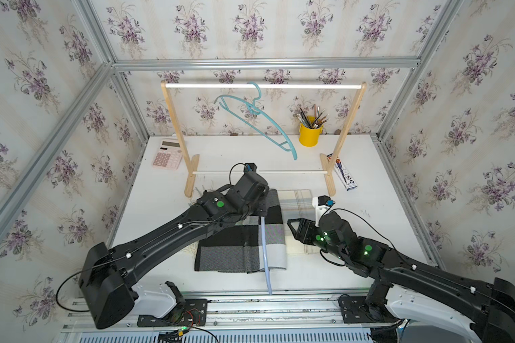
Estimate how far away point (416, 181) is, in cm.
103.7
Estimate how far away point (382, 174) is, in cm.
109.3
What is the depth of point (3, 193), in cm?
56.8
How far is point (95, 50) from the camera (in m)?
0.89
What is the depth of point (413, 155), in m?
1.06
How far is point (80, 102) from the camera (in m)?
0.79
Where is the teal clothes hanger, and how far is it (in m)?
(281, 145), 0.821 m
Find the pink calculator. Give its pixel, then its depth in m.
(168, 155), 1.129 m
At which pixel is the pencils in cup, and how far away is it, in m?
(319, 119), 1.141 m
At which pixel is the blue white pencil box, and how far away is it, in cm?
(349, 182), 104.5 cm
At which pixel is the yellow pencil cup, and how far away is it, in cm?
(309, 137), 116.7 cm
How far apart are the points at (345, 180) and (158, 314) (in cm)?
81.0
